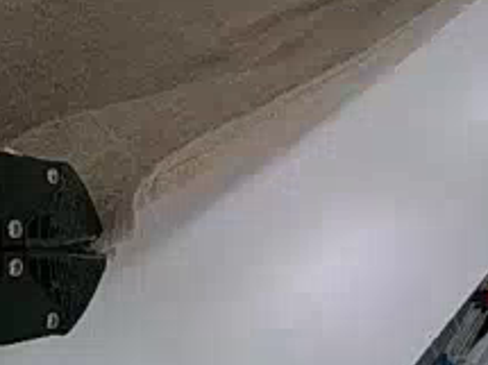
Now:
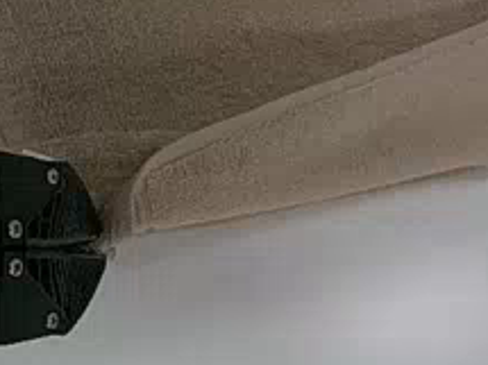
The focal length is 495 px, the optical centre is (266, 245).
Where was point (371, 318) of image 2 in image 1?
[256, 200]
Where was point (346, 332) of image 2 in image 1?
[236, 218]
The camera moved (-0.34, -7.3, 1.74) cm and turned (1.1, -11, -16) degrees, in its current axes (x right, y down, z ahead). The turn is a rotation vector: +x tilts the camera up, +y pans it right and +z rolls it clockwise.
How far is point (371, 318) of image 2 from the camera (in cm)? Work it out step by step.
In image 1: (256, 200)
Lens distortion: small
Without the rotation = (256, 200) rotated by (-1.1, 11, 16) degrees = (362, 221)
Shift in y = 221 - 318 = -97 px
Pixels from centre = 221 - 245 = -24 px
Depth = (focal length · move down - pixels from centre · move ahead) / shift = (495 · (-7.3) - (-24) · 1.74) / (-97) = (-3613.5 - (-41.76)) / (-97) = -3571.74 / (-97) = 36.8 cm
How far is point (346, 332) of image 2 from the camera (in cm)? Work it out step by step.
In image 1: (236, 218)
Lens distortion: small
Without the rotation = (236, 218) rotated by (-1.1, 11, 16) degrees = (338, 233)
Shift in y = 233 - 332 = -99 px
Pixels from centre = 233 - 245 = -12 px
Depth = (focal length · move down - pixels from centre · move ahead) / shift = (495 · (-7.3) - (-12) · 1.74) / (-99) = (-3613.5 - (-20.88)) / (-99) = -3592.62 / (-99) = 36.3 cm
